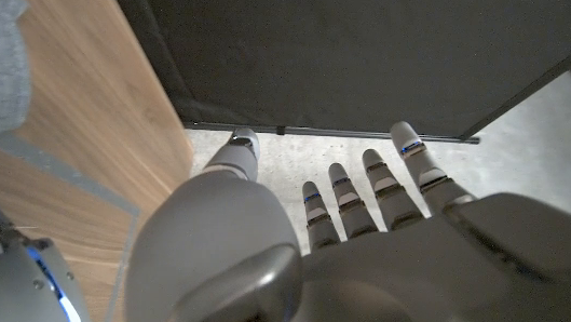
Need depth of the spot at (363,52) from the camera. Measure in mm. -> 437 mm.
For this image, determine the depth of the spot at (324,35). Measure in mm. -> 415 mm.
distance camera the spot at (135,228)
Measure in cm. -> 47.5 cm.
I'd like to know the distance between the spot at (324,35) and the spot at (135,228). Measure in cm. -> 48.1 cm.
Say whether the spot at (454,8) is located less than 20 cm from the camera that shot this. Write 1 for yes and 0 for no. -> 0
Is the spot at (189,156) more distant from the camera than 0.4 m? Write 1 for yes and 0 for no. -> 1
